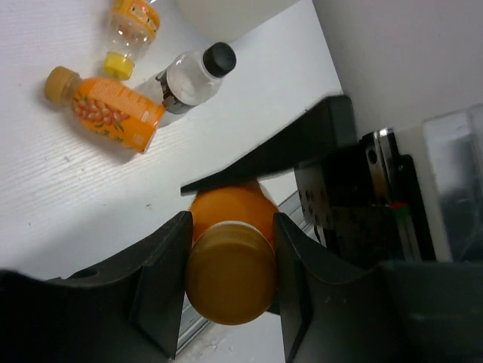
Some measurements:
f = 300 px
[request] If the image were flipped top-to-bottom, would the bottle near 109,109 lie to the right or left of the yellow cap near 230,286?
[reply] left
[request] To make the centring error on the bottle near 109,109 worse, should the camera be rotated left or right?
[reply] right
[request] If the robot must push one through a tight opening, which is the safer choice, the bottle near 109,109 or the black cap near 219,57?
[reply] the black cap
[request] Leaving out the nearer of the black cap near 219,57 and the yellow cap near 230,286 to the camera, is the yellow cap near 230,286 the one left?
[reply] no
